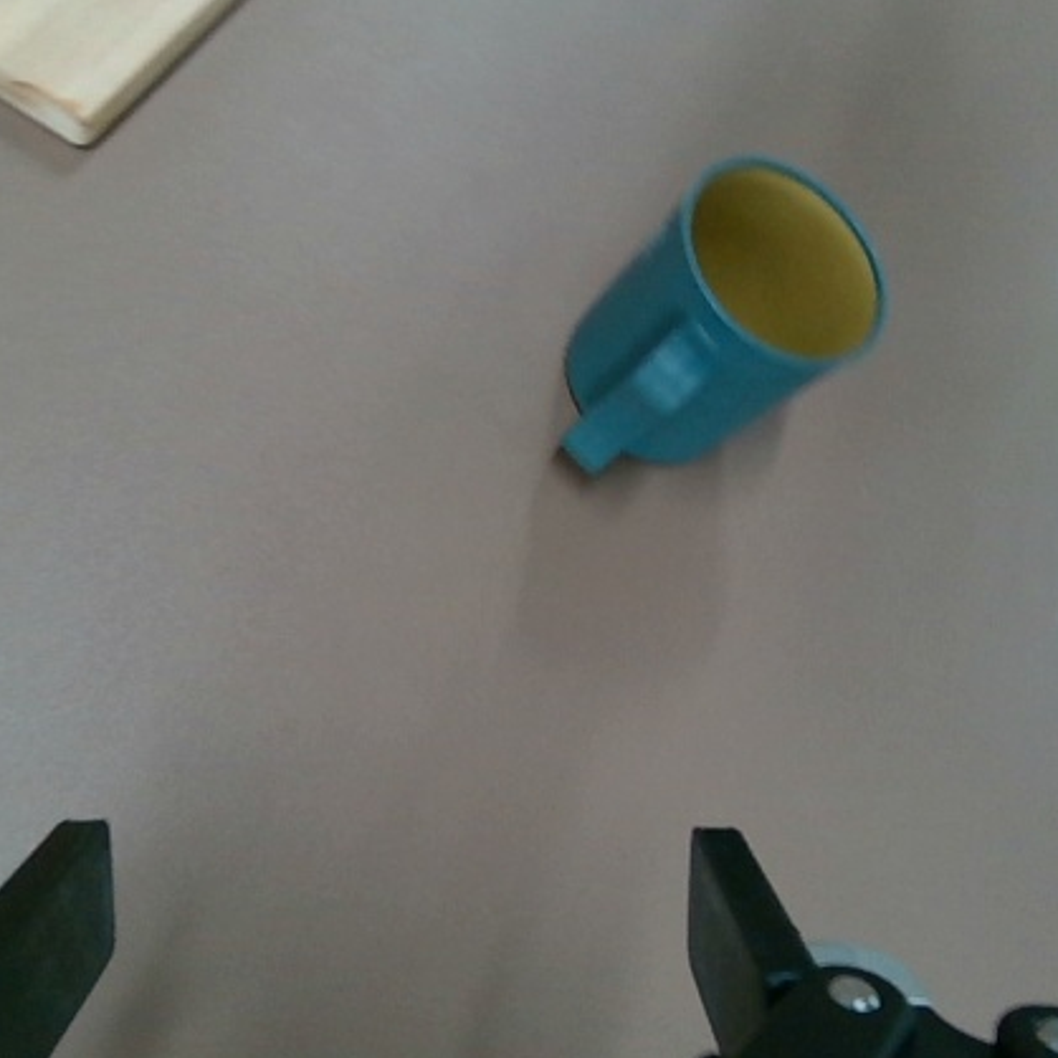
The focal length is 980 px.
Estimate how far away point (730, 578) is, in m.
0.386
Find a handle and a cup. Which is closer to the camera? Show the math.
Handle: pixel (679, 363), depth ≈ 31.0 cm
Cup: pixel (753, 294), depth ≈ 37.1 cm
Comparison: 31.0 < 37.1
Answer: handle
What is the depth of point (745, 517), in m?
0.401
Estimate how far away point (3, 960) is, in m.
0.115
